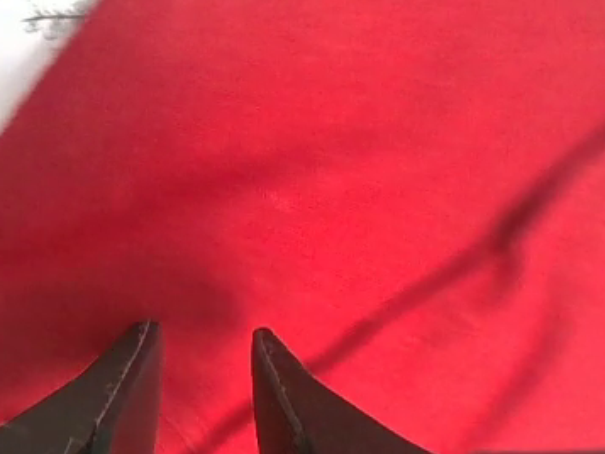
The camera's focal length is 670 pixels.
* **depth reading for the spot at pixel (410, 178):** 154 mm.
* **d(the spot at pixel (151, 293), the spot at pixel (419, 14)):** 80 mm.
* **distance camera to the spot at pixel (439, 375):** 190 mm.
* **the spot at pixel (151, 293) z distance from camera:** 143 mm.
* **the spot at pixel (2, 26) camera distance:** 113 mm.
